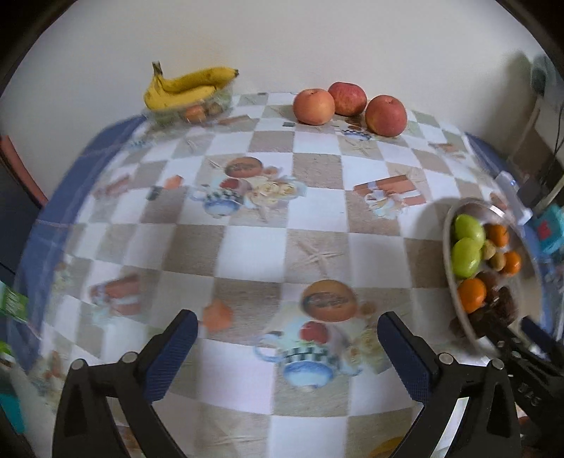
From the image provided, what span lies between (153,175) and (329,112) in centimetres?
30.5

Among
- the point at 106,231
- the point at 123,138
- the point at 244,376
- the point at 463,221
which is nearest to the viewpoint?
the point at 244,376

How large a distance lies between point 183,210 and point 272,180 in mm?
120

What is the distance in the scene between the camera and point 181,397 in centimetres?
14.9

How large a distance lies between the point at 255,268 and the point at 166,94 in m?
0.429

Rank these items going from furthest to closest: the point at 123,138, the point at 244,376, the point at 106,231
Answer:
the point at 123,138 > the point at 106,231 > the point at 244,376

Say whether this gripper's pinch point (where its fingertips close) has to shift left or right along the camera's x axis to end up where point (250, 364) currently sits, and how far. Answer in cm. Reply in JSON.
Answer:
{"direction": "left", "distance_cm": 3.0}

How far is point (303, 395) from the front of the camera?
0.504 ft

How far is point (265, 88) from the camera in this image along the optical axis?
0.402m

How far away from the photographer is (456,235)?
21.0cm

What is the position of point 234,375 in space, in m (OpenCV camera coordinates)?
(-0.045, 0.112, 0.162)

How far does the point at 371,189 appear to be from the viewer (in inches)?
10.11

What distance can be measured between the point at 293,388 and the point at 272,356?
35 millimetres

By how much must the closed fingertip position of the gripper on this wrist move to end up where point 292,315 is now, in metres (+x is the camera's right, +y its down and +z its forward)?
(0.006, 0.026, 0.059)

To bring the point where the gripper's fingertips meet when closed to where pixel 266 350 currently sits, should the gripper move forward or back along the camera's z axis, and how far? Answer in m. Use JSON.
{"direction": "forward", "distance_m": 0.043}

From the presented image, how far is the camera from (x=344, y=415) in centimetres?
14.2

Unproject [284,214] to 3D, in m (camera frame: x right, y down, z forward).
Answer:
(-0.001, -0.038, 0.243)

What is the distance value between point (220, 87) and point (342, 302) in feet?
1.421

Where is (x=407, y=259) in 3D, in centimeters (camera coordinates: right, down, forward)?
(13.4, 1.3, 21.3)

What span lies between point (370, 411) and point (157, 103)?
22.73 inches

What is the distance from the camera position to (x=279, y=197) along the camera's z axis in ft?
0.832

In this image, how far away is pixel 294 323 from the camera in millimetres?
186

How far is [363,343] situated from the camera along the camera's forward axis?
0.175m

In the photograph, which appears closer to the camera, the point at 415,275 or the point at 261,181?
the point at 415,275

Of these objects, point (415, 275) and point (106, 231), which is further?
point (106, 231)

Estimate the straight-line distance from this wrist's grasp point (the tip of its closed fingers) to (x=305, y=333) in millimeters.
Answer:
67

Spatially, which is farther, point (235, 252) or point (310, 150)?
point (310, 150)
